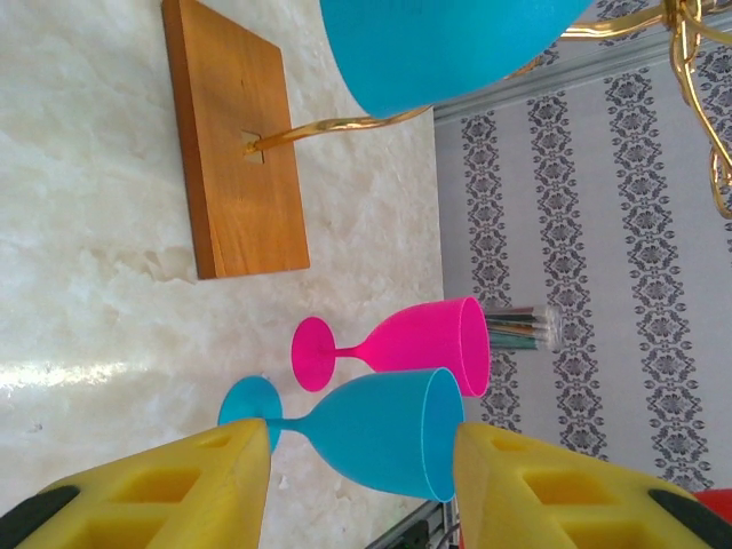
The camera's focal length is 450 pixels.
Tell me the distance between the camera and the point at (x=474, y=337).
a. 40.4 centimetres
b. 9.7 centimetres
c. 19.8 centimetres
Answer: a.
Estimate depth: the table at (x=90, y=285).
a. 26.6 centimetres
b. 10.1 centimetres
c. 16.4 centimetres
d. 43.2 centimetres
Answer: a.
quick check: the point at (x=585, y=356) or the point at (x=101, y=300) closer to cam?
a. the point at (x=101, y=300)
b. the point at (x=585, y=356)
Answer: a.
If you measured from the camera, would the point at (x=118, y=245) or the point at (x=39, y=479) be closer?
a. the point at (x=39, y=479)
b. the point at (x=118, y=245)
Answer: a.
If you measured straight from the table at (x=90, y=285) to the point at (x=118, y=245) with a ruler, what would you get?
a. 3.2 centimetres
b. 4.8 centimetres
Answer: a.
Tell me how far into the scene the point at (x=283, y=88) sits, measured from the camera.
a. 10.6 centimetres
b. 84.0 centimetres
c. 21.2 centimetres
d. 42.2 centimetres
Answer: d.
